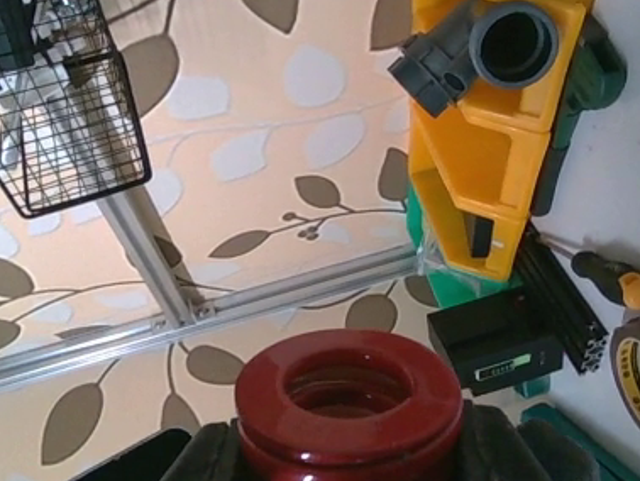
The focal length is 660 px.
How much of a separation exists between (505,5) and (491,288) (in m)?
0.40

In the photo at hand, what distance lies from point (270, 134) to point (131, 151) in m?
0.22

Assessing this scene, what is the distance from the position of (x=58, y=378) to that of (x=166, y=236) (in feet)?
0.99

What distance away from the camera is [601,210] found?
524mm

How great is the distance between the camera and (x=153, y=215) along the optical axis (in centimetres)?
75.8

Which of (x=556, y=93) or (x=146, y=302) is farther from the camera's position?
(x=146, y=302)

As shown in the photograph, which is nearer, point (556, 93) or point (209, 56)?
point (556, 93)

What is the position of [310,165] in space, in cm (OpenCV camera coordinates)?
(-1.0, -8.7, 75.7)

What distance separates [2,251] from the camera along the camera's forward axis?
749 mm

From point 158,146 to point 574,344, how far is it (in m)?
0.45

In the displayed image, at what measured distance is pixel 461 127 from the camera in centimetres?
65.6

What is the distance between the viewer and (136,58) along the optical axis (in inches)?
22.89

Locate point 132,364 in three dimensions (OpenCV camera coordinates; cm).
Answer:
(-26.1, 17.3, 93.1)

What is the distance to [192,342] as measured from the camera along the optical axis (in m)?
0.94

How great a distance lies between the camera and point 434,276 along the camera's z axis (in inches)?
33.45

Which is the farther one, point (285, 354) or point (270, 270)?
point (270, 270)

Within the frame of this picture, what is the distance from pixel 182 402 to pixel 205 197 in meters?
0.30

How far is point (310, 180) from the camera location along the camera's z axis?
2.560ft

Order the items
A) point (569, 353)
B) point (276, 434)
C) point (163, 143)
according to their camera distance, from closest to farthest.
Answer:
point (276, 434)
point (569, 353)
point (163, 143)

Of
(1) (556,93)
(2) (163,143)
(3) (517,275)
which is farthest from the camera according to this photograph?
(3) (517,275)

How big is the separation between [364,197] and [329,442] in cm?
75.8

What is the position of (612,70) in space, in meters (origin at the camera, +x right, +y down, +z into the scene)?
(0.197, -0.115, 0.434)

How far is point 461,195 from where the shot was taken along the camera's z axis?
2.064 feet
